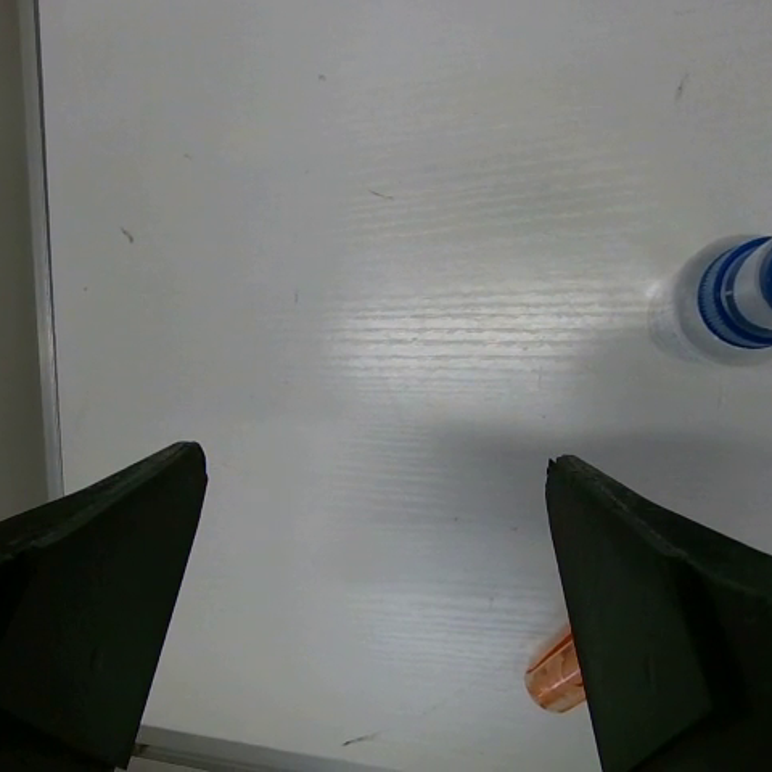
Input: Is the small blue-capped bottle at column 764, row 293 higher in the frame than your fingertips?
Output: yes
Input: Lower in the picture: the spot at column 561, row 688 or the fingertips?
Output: the spot at column 561, row 688
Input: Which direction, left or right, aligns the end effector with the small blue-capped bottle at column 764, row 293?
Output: right
